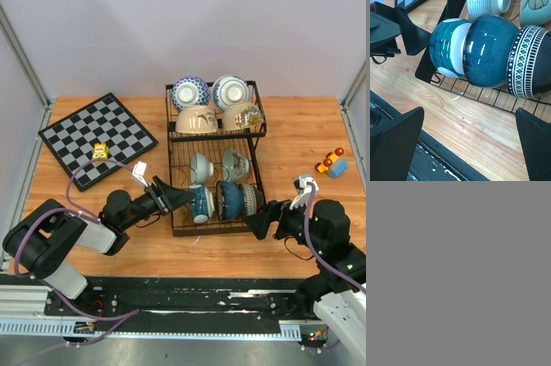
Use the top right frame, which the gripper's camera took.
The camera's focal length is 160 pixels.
Q: Please say distance from gripper finger tip until the dark teal bowl @ (488,49).
A: ~4.1 in
Q: How far across, left or right, is the black patterned bowl @ (540,60) from the jaws?
A: right 3.3 in
Q: What's the distance from the claw tips to the teal-and-white bowl @ (447,46)?
A: ~6.1 in
Q: 6.2 in forward along the gripper axis — would that still leave it short of the black patterned bowl @ (540,60)?
A: no
